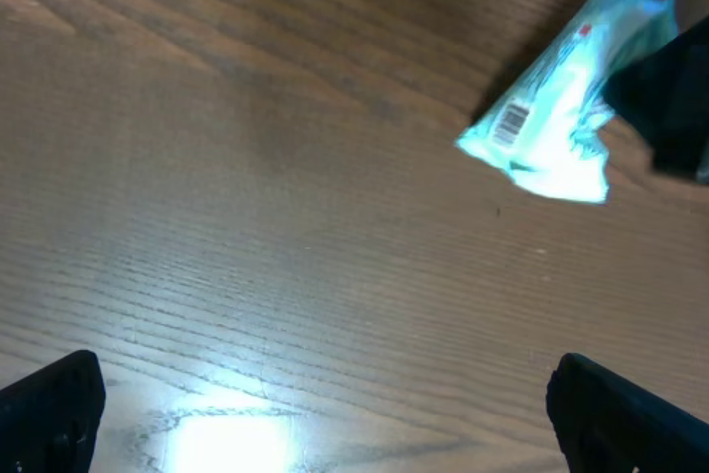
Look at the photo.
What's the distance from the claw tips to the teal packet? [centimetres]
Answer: Roughly 20.2 cm.
